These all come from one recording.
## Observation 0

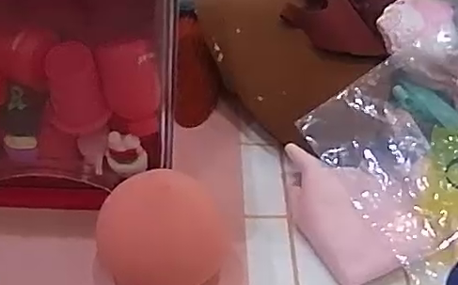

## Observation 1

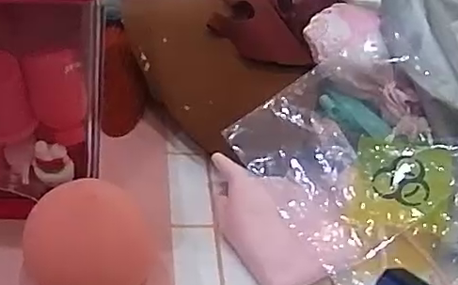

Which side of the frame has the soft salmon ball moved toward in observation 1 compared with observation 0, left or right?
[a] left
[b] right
[a] left
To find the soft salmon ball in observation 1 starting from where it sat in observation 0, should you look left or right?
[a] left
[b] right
[a] left
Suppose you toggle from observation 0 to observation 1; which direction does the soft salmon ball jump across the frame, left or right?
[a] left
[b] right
[a] left
